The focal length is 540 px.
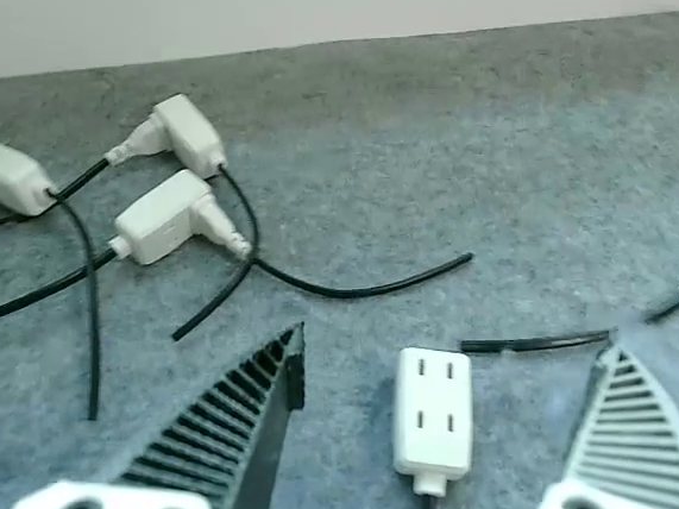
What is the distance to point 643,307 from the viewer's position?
27.7 cm

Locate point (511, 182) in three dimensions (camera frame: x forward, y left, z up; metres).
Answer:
(0.331, -0.106, 0.044)

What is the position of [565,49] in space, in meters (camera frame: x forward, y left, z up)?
(0.433, -0.180, 0.164)

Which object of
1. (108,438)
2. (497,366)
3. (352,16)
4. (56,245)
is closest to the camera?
(108,438)

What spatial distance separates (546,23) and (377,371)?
1.208ft

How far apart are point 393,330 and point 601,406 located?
0.17 meters

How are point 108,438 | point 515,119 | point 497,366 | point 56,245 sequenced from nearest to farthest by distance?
point 108,438, point 497,366, point 56,245, point 515,119

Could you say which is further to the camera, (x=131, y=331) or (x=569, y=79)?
(x=569, y=79)

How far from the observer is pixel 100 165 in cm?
31.0

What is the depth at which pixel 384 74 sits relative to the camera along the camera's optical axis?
399mm

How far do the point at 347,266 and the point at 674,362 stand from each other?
0.16 meters

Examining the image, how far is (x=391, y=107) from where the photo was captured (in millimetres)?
373

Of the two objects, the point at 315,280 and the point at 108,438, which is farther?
the point at 315,280

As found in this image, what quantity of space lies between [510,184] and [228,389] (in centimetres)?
27.1

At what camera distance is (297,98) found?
0.38 metres

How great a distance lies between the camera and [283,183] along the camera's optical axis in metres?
0.32

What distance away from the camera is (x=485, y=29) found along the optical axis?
0.45 m

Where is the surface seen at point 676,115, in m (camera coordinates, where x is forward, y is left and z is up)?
(0.385, -0.238, 0.098)

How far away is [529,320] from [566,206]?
9.0 cm

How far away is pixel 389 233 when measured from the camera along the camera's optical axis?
0.30m

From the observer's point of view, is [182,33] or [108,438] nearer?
[108,438]

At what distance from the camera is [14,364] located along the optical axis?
9.43 inches

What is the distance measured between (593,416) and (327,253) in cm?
20.7
